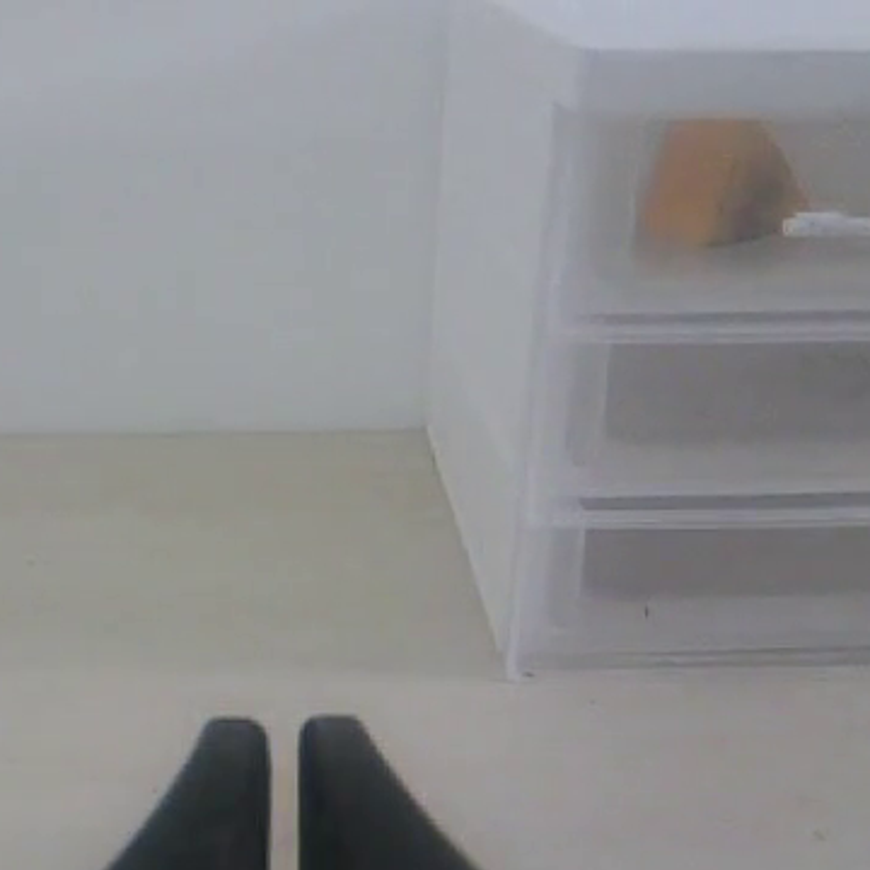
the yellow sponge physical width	51mm
